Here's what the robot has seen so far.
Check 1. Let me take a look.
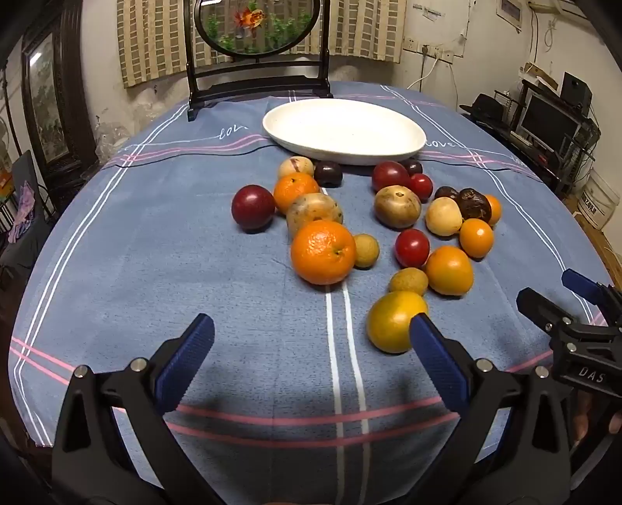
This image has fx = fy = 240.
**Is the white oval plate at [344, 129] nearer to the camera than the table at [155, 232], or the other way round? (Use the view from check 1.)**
The table.

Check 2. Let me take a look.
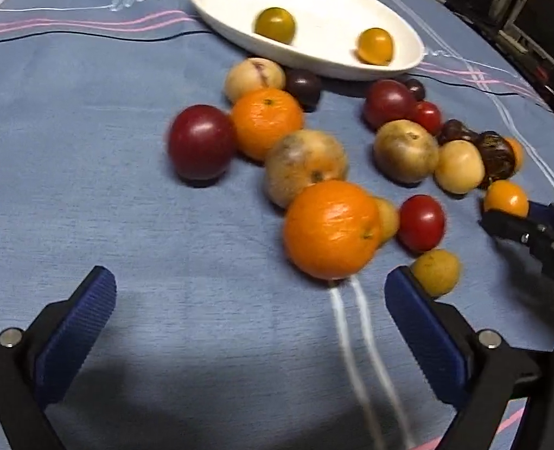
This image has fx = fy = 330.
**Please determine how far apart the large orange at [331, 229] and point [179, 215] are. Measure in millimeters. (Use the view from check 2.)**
75 millimeters or so.

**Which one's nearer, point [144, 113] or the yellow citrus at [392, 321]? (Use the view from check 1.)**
Pretty sure it's the yellow citrus at [392, 321].

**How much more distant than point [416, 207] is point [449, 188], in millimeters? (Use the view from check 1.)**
About 40 millimeters.

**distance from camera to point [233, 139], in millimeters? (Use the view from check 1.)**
Around 340 millimeters.

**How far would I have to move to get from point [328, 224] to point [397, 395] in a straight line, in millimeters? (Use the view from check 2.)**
I'd say 89 millimeters.

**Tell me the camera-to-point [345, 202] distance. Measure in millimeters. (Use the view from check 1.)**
It's roughly 244 millimeters from the lens.

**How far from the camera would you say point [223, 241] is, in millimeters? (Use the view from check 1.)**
It's about 204 millimeters away.

